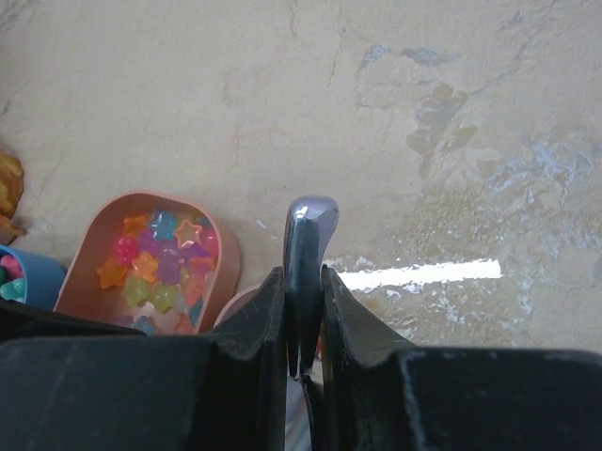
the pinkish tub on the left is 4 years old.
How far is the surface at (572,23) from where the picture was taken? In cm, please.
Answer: 26.7 centimetres
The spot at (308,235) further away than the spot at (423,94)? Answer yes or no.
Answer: no
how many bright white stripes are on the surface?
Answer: there's just one white stripe.
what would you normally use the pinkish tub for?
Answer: holding small things
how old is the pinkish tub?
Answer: the pinkish tub is 4 years old.
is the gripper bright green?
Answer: no, it's black
